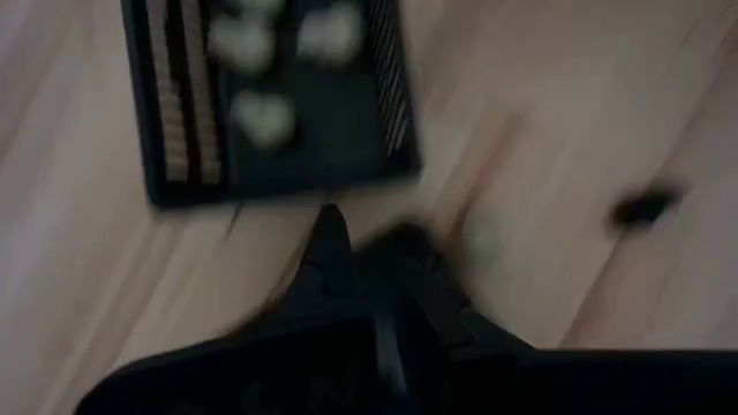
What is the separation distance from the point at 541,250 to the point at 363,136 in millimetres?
112

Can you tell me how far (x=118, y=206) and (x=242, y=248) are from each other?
0.247ft

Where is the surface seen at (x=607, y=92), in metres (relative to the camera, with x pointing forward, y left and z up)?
(0.194, -0.124, 0.062)

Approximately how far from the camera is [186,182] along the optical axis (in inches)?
6.48

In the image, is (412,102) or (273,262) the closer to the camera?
(412,102)

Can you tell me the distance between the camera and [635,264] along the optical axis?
194 mm

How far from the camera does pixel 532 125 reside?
7.74 inches

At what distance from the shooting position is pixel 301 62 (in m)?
0.20

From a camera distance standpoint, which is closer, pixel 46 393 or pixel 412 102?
pixel 412 102

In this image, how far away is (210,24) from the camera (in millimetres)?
199

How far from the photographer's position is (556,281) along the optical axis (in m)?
0.20

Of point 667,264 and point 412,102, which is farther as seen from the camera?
point 667,264

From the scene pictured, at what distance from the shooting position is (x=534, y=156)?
0.20 meters

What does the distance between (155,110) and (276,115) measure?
0.05m

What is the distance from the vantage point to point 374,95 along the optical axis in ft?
0.65

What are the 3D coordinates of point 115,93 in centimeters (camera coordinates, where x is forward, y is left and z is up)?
(20.8, 14.4, 6.6)

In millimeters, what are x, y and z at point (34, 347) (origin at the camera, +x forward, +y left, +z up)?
(211, 193, -78)

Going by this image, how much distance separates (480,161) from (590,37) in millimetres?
87

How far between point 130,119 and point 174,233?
6.9cm

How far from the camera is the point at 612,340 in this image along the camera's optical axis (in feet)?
0.64
